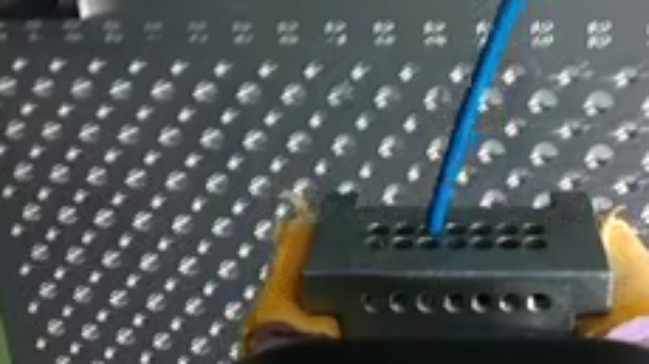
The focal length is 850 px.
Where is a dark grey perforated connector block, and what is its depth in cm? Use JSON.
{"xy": [500, 277], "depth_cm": 11.6}
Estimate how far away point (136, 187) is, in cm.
37.2
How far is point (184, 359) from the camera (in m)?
0.395
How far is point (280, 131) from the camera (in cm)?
34.2
